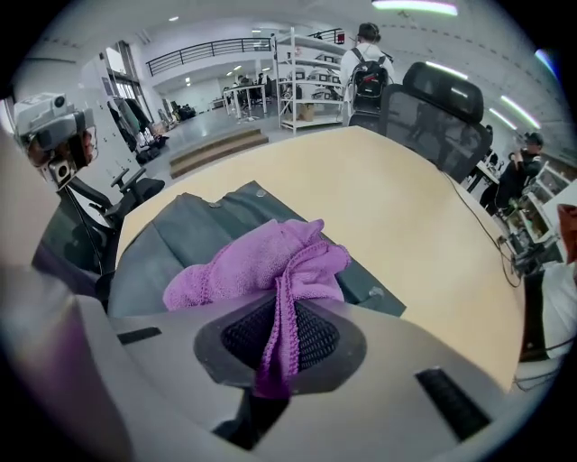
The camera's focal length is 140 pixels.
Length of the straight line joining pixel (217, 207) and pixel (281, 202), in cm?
10.3
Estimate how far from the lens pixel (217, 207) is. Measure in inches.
7.7
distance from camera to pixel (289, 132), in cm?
256.1
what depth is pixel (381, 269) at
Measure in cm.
15.7
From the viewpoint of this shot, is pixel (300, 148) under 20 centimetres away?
no
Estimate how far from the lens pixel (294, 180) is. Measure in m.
0.274
